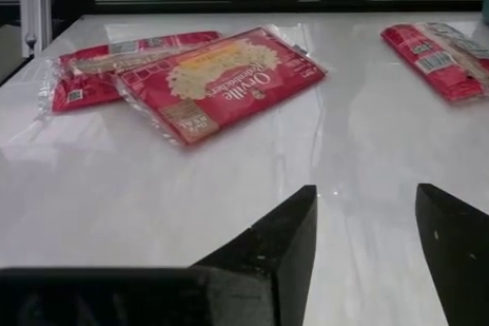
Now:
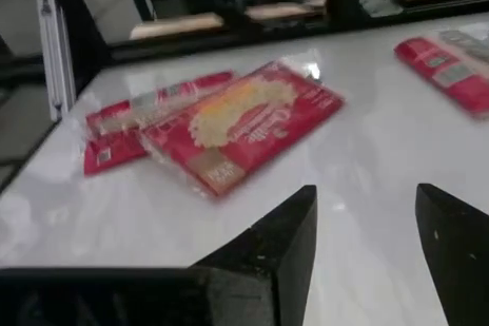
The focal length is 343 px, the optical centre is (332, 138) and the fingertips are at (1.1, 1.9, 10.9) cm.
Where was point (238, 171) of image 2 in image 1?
[211, 124]
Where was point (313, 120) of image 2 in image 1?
[294, 87]
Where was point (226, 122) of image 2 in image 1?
[205, 78]
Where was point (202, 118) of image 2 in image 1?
[182, 71]
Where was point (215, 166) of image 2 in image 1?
[189, 116]
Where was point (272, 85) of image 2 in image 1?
[256, 50]
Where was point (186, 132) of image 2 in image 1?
[163, 81]
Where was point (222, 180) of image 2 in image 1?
[195, 131]
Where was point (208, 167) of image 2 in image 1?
[182, 117]
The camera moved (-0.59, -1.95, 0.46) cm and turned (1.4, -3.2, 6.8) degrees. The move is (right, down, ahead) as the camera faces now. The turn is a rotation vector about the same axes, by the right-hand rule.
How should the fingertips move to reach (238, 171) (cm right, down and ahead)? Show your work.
In image 1: (211, 124)
Lens distortion: small
Without the rotation = (211, 124) rotated by (-1.4, 3.2, -6.8) degrees = (232, 146)
Shift in y = 146 − 171 = -25 px
Pixels from centre = 146 − 138 = 8 px
Depth = (focal length × move down − pixels from centre × move ahead) / shift = (343 × (-1.95) − 8 × 0.46) / (-25) = (-668.85 − 3.68) / (-25) = -672.53 / (-25) = 26.9 cm
Right of the camera = (x − centre x) × depth / focal length = (238 − 332) × 26.9 / 343 = -7.4 cm
Down from the camera = (y − centre y) × depth / focal length = (171 − 138) × 26.9 / 343 = 2.6 cm
Offset = (right, down, depth) − fingertips = (-7.4, 2.6, 26.9) − (1.1, 1.9, 10.9) = (-8.5, 0.7, 16.0) cm
Would the fingertips close on that exact spot? no
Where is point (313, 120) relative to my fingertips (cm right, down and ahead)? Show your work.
In image 1: (294, 87)
Lens distortion: small
Without the rotation = (294, 87) rotated by (-1.4, 3.2, -6.8) degrees = (308, 99)
Shift in y = 99 − 120 = -21 px
Pixels from centre = 99 − 138 = -39 px
Depth = (focal length × move down − pixels from centre × move ahead) / shift = (343 × (-1.95) − (-39) × 0.46) / (-21) = (-668.85 − (-17.94)) / (-21) = -650.91 / (-21) = 31.0 cm
Right of the camera = (x − centre x) × depth / focal length = (313 − 332) × 31.0 / 343 = -1.7 cm
Down from the camera = (y − centre y) × depth / focal length = (120 − 138) × 31.0 / 343 = -1.6 cm
Offset = (right, down, depth) − fingertips = (-1.7, -1.6, 31.0) − (1.1, 1.9, 10.9) = (-2.8, -3.5, 20.1) cm
Would the fingertips close on that exact spot? no
